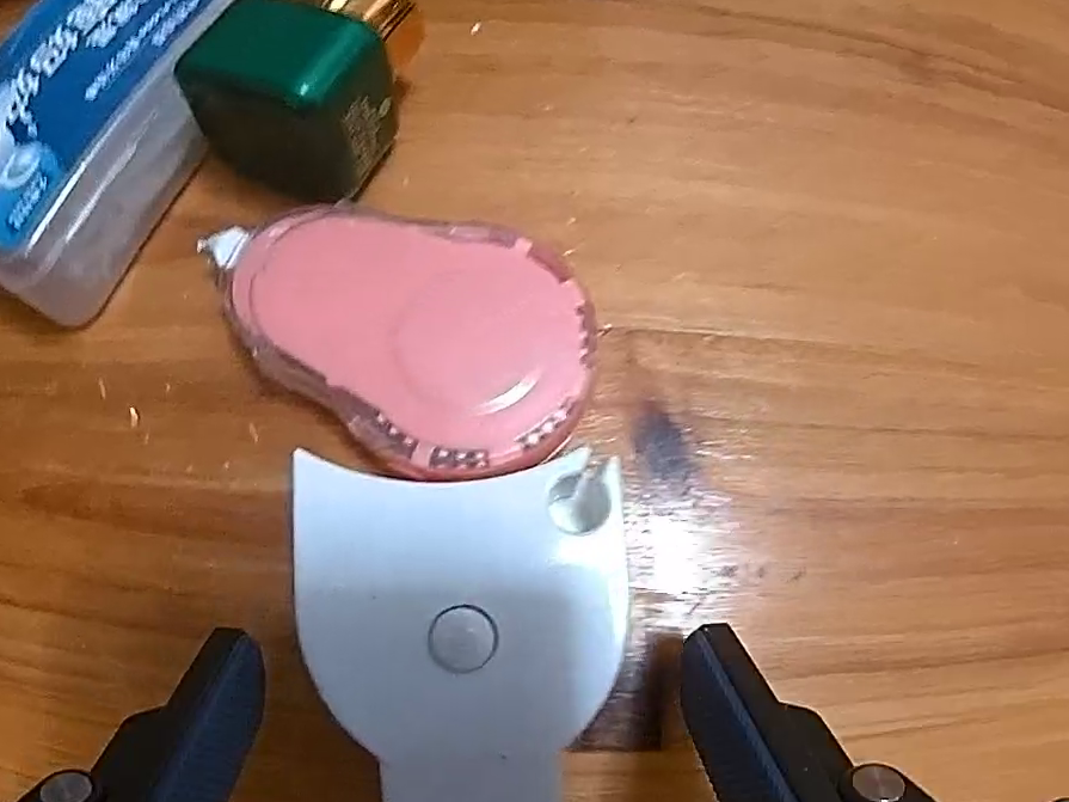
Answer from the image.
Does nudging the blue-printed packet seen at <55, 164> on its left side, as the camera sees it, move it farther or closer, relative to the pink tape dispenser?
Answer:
closer
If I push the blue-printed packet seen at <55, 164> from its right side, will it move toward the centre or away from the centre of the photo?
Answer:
away from the centre
